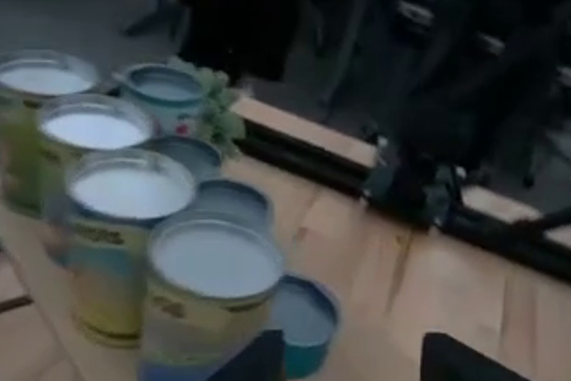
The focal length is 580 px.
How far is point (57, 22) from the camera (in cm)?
314.9
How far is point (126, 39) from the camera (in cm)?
320.7
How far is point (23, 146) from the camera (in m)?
0.376
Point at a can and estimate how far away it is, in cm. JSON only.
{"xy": [132, 186], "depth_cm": 31.2}
